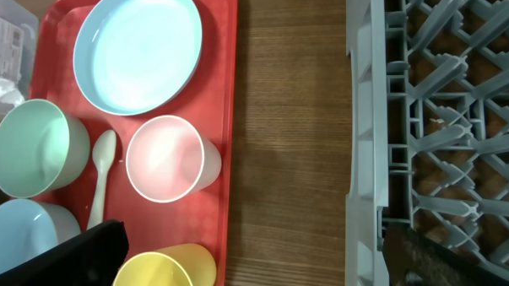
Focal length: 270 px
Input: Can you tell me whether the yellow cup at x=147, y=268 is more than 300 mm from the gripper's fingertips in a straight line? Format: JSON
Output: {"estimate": false}
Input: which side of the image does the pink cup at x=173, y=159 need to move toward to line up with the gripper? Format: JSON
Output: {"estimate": "right"}
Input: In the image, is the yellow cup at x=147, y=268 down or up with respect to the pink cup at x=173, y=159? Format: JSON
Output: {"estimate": "down"}
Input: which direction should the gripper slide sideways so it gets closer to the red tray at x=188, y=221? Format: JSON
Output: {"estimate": "left"}
